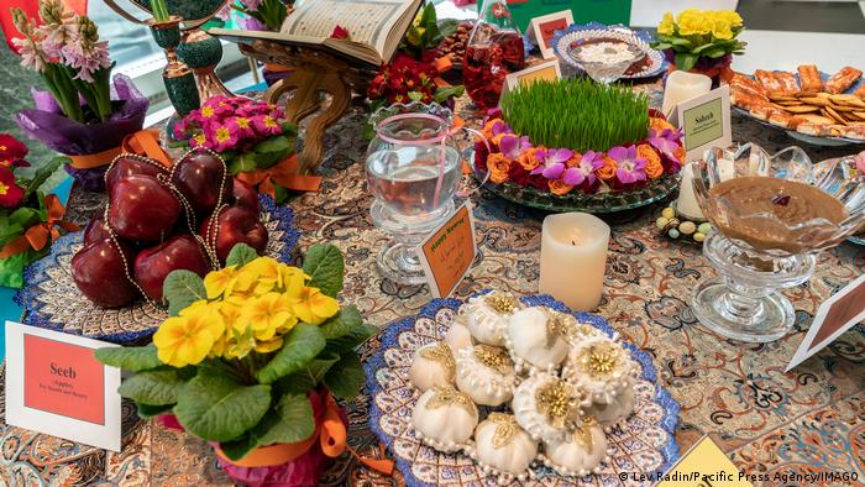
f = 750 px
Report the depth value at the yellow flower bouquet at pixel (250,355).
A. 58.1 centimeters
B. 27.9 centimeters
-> A
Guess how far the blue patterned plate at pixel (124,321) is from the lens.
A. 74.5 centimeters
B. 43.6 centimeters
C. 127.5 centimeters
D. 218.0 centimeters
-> A
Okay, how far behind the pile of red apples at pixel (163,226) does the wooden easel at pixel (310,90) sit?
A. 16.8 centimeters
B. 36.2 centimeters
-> B
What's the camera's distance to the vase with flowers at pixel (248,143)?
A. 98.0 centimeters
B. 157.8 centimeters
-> A
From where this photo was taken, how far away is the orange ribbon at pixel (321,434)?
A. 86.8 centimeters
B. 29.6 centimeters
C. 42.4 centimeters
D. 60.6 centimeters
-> D
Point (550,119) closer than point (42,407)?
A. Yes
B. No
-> B
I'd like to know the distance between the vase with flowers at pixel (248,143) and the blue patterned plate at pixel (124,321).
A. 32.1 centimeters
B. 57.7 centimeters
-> A
